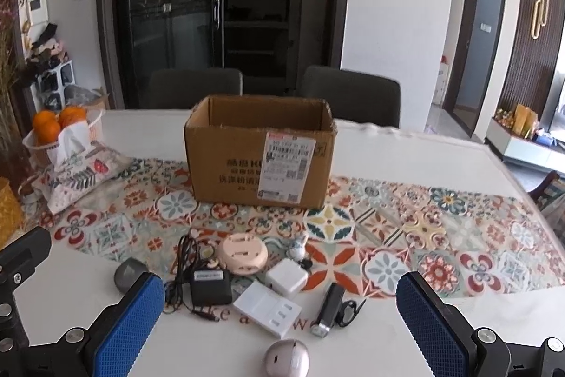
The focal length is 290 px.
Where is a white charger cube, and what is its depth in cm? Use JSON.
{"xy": [287, 276], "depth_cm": 36.3}
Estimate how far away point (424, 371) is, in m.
0.276
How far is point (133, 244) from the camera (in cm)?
42.4
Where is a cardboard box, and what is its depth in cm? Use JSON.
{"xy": [251, 148], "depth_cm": 43.3}
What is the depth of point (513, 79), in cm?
191.0
